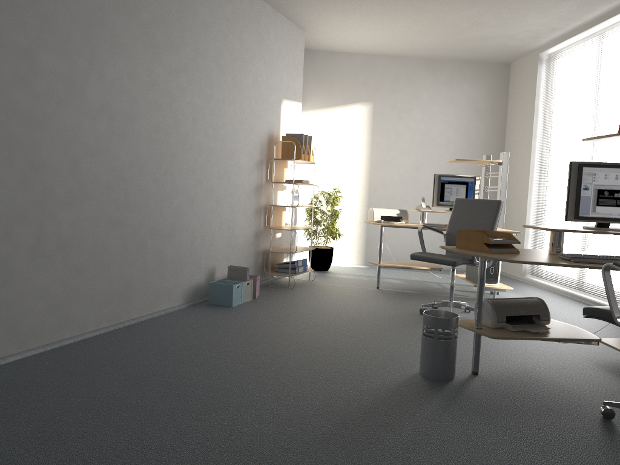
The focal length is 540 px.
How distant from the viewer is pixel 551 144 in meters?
6.82

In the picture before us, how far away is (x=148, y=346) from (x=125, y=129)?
1.53 m

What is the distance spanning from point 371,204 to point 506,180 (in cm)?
220

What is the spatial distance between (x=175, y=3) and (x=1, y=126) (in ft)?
6.24

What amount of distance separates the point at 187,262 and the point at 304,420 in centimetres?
249

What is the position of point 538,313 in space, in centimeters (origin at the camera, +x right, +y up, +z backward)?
(140, -49, -329)

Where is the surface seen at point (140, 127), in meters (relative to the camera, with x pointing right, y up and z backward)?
(-1.25, 0.78, -3.97)

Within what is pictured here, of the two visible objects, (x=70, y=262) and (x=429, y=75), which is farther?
(x=429, y=75)

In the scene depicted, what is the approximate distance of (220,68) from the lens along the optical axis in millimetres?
4911

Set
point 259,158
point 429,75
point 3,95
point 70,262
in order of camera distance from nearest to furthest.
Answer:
point 3,95 → point 70,262 → point 259,158 → point 429,75

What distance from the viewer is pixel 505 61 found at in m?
7.54

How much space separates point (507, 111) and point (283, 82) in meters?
3.50

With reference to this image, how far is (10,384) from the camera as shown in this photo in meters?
2.73

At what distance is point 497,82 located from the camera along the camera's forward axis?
25.1ft

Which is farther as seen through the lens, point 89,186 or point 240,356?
point 89,186

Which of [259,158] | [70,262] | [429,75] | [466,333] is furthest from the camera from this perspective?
[429,75]

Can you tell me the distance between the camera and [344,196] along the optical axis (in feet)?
25.0

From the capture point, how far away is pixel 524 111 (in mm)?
7195

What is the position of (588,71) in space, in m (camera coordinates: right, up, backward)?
(3.16, 1.82, -6.08)

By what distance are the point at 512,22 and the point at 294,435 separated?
5.30 meters

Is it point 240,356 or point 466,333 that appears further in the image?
point 466,333

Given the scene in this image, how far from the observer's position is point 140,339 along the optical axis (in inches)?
142

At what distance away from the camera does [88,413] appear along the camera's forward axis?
7.97ft
